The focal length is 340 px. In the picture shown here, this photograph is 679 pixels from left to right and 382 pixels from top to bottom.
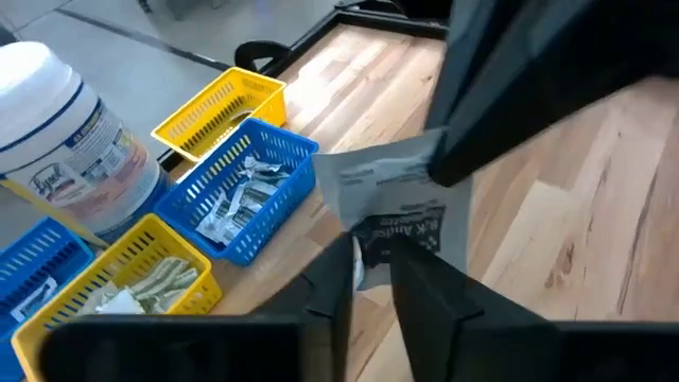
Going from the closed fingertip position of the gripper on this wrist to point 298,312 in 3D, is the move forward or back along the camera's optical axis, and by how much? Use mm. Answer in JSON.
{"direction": "back", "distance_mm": 50}

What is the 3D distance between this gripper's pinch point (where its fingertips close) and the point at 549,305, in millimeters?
237

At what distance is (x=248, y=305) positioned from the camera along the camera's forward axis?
0.329 meters

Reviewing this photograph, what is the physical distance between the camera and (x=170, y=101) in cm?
218.6

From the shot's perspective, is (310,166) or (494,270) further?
(310,166)

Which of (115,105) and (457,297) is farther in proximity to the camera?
(115,105)

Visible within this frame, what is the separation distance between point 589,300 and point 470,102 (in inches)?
10.51

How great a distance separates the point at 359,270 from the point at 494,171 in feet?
1.009

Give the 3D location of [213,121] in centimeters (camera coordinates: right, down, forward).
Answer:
(-18.4, -10.4, 49.3)

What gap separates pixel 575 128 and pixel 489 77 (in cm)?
36.5

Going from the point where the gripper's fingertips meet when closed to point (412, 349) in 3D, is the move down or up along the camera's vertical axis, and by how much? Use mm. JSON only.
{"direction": "down", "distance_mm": 19}

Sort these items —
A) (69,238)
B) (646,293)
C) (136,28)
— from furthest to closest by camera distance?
(136,28), (69,238), (646,293)

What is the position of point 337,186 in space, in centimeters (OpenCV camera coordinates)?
(-0.1, -0.2, 9.3)

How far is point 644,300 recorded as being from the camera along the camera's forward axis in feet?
0.857

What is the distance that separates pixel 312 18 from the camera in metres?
2.467

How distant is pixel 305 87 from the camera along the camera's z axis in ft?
1.739

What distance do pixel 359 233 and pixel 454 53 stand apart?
58mm

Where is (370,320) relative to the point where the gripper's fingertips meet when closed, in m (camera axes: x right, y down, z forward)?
(0.015, 0.091, 0.187)

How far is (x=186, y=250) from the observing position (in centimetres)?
32.4

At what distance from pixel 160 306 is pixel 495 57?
332mm

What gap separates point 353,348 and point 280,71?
0.442 m

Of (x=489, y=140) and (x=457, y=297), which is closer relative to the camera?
(x=457, y=297)

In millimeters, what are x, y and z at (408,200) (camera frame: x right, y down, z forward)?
(19, 2, 100)

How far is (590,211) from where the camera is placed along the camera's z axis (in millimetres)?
313

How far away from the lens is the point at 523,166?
35.9 cm

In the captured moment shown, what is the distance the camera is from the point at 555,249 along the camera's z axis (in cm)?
30.0

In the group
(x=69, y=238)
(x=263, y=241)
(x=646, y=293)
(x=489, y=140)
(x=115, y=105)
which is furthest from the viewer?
(x=115, y=105)
